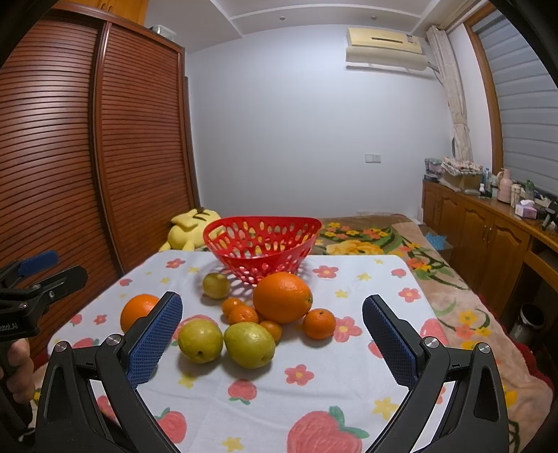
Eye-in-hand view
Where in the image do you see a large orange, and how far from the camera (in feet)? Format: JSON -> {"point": [282, 297], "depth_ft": 1}
